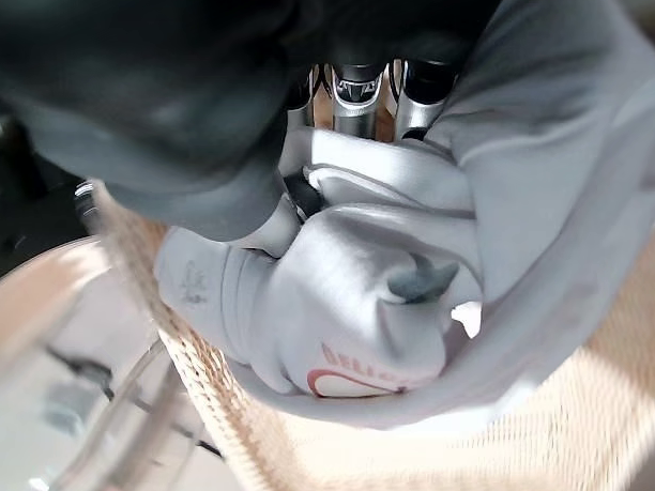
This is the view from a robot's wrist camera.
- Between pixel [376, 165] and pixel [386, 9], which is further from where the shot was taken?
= pixel [376, 165]
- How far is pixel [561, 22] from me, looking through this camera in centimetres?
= 9.0
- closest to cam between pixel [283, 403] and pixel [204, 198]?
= pixel [204, 198]
